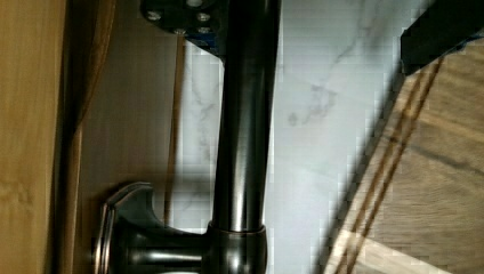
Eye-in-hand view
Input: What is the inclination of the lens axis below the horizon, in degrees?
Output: 83 degrees
